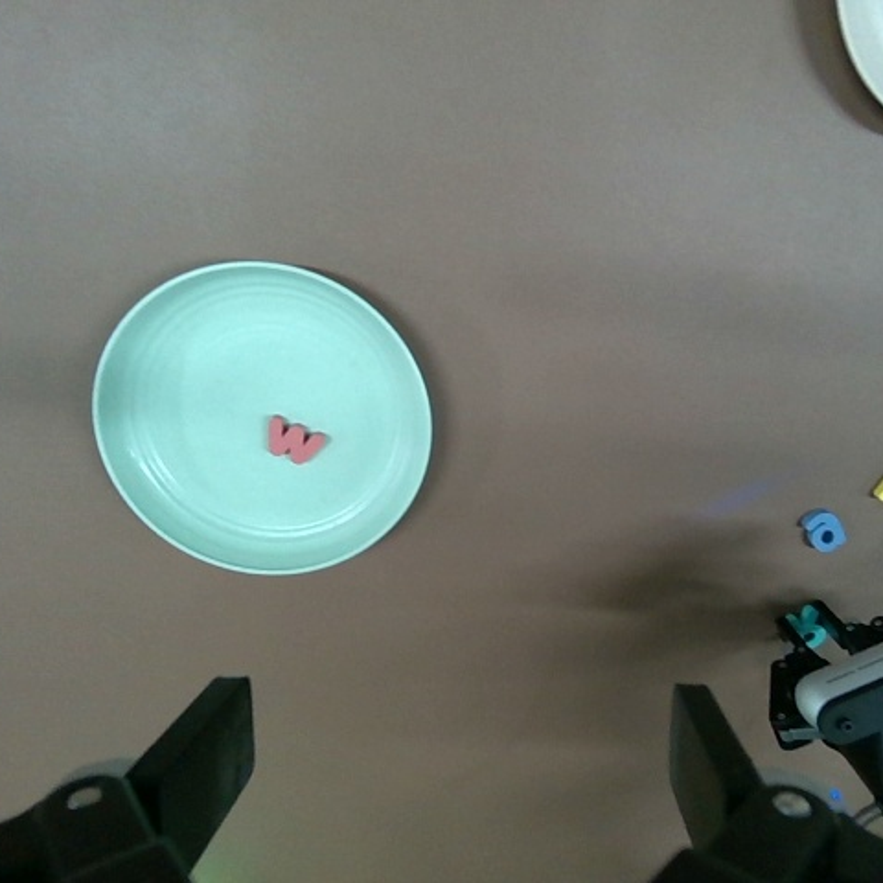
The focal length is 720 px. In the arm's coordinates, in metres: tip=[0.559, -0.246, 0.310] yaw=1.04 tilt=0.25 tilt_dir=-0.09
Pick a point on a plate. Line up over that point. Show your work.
Plate: at (230, 350)
Spot straight below the gripper: (437, 395)
Error right in the image ≈ -0.124 m
Error up in the image ≈ 0.036 m
Image right, in the arm's axes = (cos(yaw), sin(yaw)) = (cos(1.04), sin(1.04)) = (0.506, 0.862)
Image up, in the arm's axes = (-sin(yaw), cos(yaw)) = (-0.862, 0.506)
Move = error right × image right + error up × image up = -0.124 × (0.506, 0.862) + 0.036 × (-0.862, 0.506) = (-0.094, -0.089) m
Target = tip + move = (0.559, -0.246) + (-0.094, -0.089) = (0.465, -0.335) m
Distance to move = √((-0.094)² + (-0.089)²) = 0.129 m
Lined up to begin with (within 0.02 m)? 0.129 ≥ 0.02, so no
